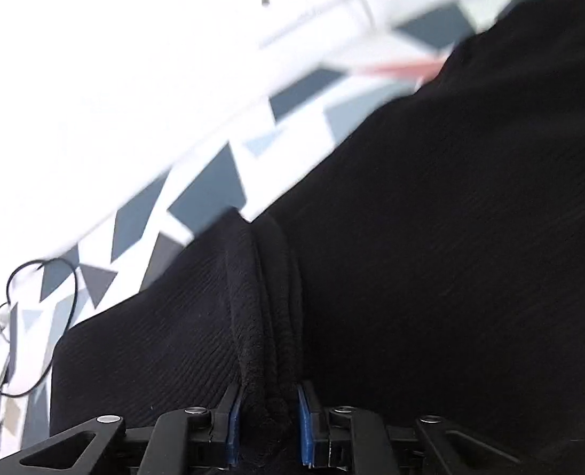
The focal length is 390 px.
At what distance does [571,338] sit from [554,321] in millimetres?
10

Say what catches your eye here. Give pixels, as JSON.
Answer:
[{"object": "garment", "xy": [503, 246]}]

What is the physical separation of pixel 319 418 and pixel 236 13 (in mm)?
495

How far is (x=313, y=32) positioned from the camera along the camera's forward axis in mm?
488

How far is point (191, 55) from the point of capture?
47.7 centimetres

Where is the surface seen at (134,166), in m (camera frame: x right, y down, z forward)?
(-0.236, -0.112, 0.566)

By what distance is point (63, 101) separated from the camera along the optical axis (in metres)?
0.465

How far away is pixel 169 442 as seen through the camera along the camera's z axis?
73 mm

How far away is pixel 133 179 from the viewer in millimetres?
578

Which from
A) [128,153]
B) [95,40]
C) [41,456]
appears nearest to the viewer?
[41,456]

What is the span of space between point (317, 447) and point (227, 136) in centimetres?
48.8

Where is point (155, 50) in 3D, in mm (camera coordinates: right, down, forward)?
(-172, -250, 459)

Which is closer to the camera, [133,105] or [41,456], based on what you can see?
[41,456]

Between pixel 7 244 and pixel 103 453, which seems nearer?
pixel 103 453

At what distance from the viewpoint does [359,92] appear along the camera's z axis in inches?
17.17

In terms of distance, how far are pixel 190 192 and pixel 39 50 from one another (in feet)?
0.961

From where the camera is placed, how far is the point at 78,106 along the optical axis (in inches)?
18.78

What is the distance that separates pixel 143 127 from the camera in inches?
20.84
